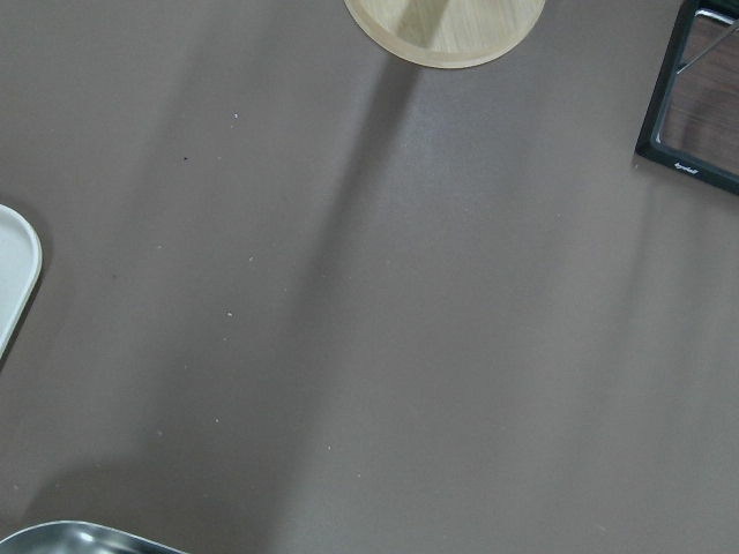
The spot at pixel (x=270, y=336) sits 33.4 cm from the camera.
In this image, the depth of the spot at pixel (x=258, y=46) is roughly 36.0 cm.
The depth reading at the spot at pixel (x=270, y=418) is 32.7 cm.
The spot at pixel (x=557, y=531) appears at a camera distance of 32.9 cm.
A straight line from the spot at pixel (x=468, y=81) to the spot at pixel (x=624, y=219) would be 14.2 cm long.
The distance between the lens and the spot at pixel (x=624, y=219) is 36.1 cm.
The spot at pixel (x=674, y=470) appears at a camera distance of 34.0 cm.
